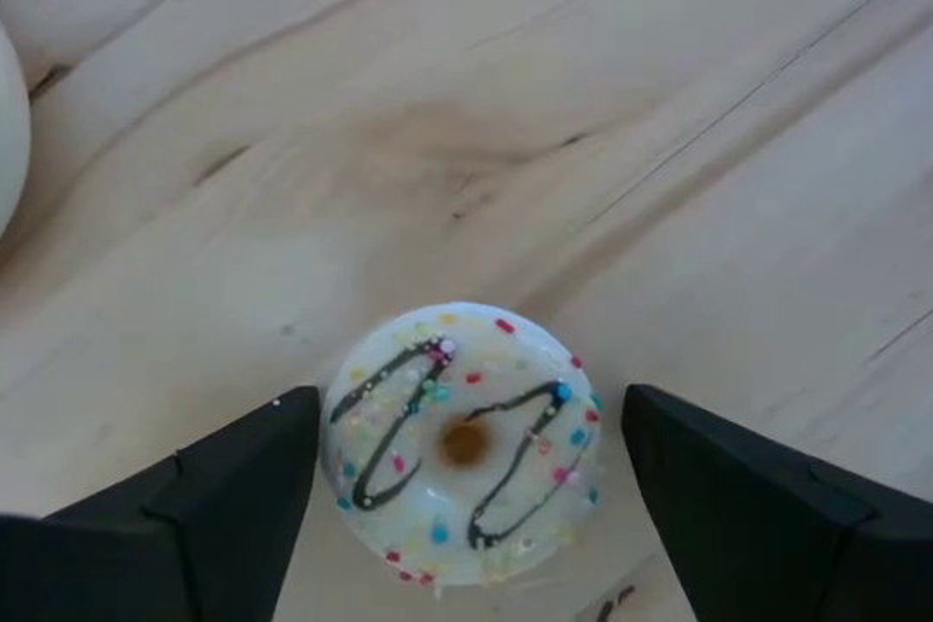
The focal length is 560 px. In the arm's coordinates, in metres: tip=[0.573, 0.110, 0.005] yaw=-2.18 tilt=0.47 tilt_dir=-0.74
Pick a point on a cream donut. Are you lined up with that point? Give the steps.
Cream donut: pixel (462, 431)
Where the gripper would land: (477, 414)
Offset right in the image ≈ -0.005 m
Offset up in the image ≈ -0.001 m
Image right, in the arm's axes = (cos(yaw), sin(yaw)) = (cos(-2.18), sin(-2.18)) = (-0.572, -0.820)
Image up, in the arm's axes = (-sin(yaw), cos(yaw)) = (0.820, -0.572)
Move = offset right * image right + offset up * image up = -0.005 * (-0.572, -0.820) + (-0.001) * (0.820, -0.572) = (0.002, 0.005) m
Goal = tip + move = (0.573, 0.110) + (0.002, 0.005) = (0.575, 0.115) m
Length of the move = sqrt(0.002^2 + 0.005^2) = 0.005 m
Lined up (within 0.02 m)? 0.005 < 0.02, so yes
